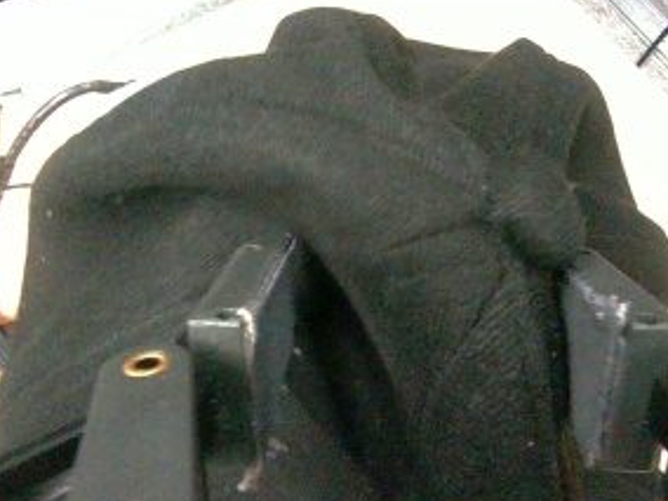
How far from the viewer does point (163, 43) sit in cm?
49.5

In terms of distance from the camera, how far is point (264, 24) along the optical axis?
49.2 cm

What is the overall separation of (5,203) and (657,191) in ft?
1.74

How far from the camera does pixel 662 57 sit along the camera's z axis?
1.22 metres

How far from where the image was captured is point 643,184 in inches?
15.58

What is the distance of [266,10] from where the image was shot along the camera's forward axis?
498 mm

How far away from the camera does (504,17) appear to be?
1.534 ft

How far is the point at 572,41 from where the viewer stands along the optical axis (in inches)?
17.72

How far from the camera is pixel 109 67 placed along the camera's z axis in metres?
0.49

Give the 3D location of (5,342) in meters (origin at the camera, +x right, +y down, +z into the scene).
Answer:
(-0.223, 0.062, 0.357)

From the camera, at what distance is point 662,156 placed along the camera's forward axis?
40.2 centimetres

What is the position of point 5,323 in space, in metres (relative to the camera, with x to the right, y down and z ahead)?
(-0.223, 0.050, 0.357)

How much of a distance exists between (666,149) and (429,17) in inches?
9.41

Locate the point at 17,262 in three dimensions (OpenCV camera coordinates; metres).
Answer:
(-0.214, 0.008, 0.355)
